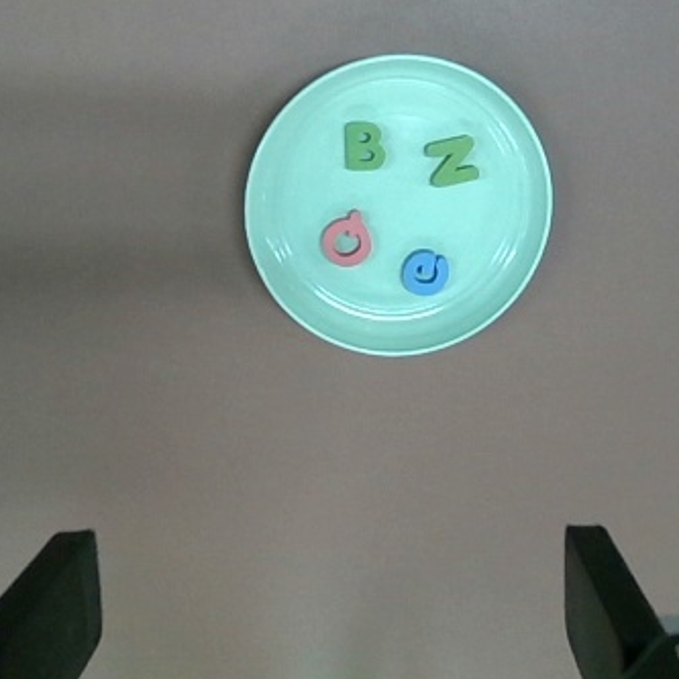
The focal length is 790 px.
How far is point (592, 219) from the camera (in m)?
0.546
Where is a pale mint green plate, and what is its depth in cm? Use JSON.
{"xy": [467, 209], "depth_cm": 53.2}
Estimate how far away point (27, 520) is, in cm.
57.1
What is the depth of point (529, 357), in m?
0.571
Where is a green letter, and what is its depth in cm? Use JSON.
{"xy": [453, 170], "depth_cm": 52.1}
